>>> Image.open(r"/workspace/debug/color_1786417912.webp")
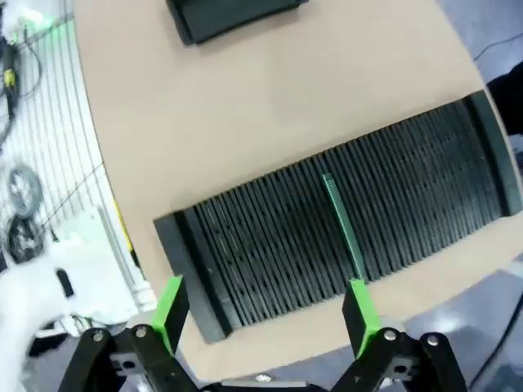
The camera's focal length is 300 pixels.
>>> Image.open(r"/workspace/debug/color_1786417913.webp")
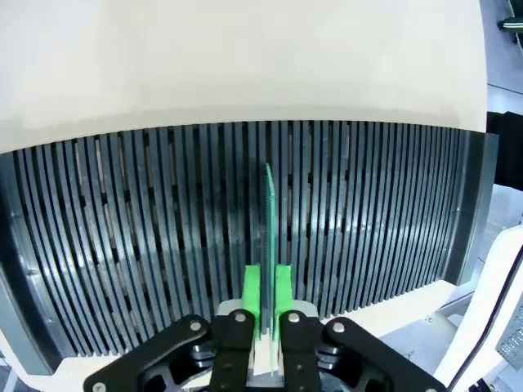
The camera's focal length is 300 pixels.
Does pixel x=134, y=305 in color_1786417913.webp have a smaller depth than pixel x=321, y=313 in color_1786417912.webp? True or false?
True

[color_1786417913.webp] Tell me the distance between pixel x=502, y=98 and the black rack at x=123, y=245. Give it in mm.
2265 mm

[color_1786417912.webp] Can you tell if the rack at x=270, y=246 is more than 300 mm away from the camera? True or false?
True

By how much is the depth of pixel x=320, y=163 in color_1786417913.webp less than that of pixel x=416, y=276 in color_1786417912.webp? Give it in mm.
150 mm

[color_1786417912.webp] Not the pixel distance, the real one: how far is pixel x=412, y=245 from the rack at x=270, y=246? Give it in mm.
186 mm

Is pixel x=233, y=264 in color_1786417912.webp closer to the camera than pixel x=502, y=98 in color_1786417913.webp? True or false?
True

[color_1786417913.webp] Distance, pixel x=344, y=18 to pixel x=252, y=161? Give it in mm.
147 mm

